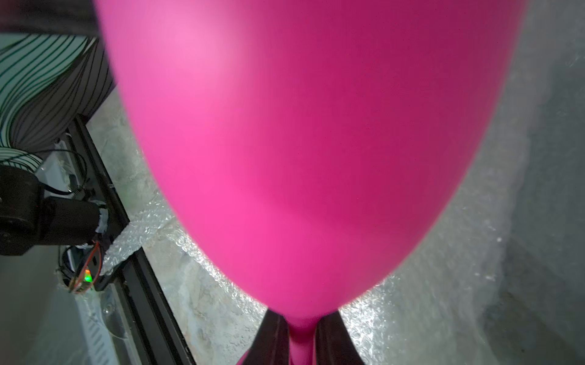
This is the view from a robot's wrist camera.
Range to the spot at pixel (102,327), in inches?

10.8 inches

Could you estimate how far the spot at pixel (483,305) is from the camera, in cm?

15.3 centimeters

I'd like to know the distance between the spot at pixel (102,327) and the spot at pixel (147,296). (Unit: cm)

8.1 centimeters

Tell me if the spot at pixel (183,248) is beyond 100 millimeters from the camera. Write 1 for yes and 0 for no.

1

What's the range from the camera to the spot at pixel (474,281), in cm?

15.8 centimeters

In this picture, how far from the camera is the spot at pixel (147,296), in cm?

26.3 centimeters

